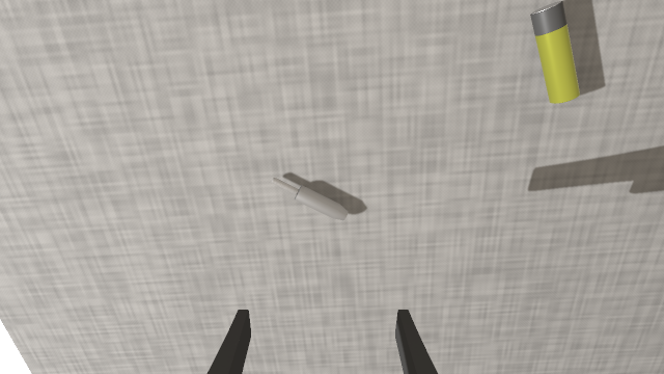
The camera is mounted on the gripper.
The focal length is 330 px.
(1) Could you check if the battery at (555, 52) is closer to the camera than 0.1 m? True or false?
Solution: False.
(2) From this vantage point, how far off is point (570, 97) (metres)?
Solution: Approx. 0.179 m.
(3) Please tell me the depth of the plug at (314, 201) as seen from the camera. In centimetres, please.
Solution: Approx. 20.8 cm.
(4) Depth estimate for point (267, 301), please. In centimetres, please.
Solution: Approx. 25.1 cm.
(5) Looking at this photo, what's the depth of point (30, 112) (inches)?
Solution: Approx. 7.8 in.
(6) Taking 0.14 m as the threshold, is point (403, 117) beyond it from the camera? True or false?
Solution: True.
